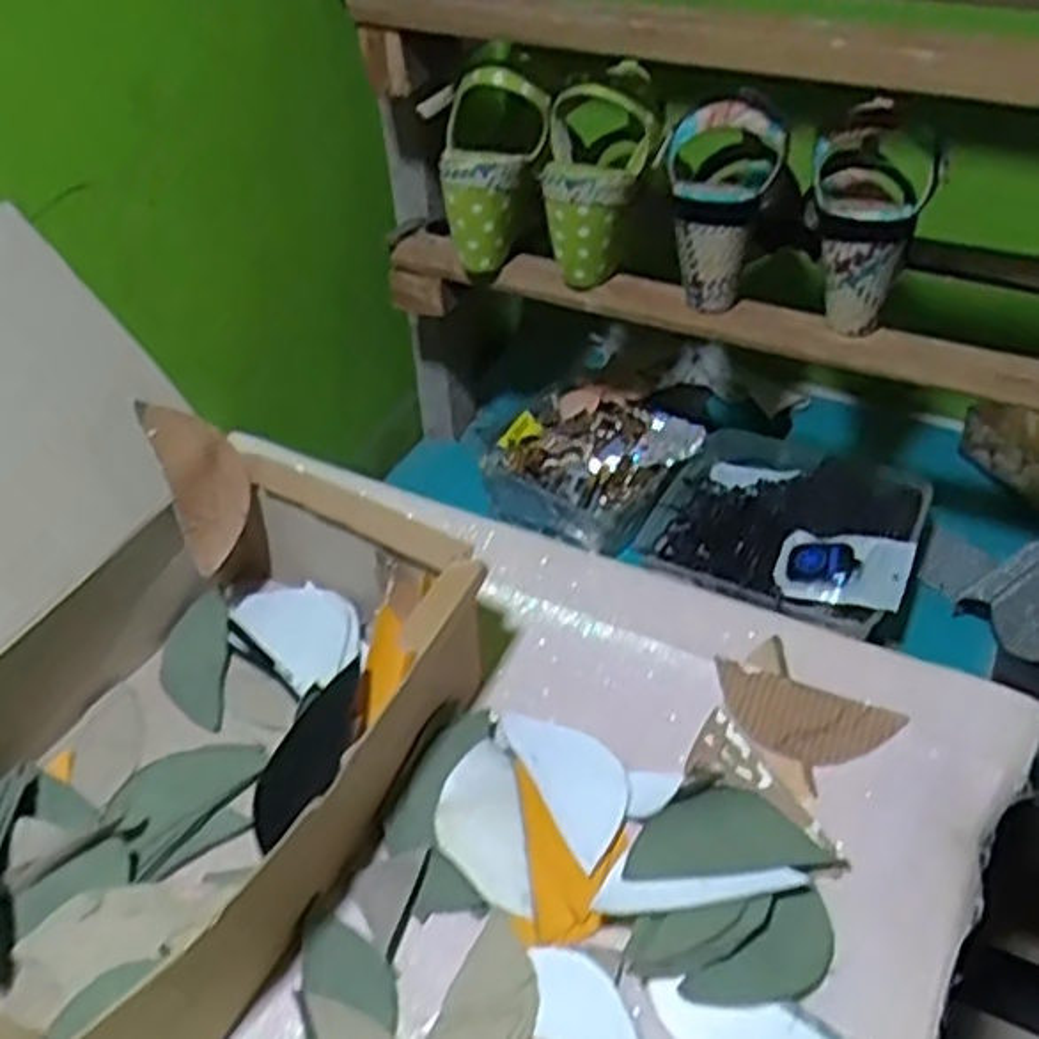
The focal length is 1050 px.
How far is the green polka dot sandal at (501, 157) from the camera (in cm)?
78.4
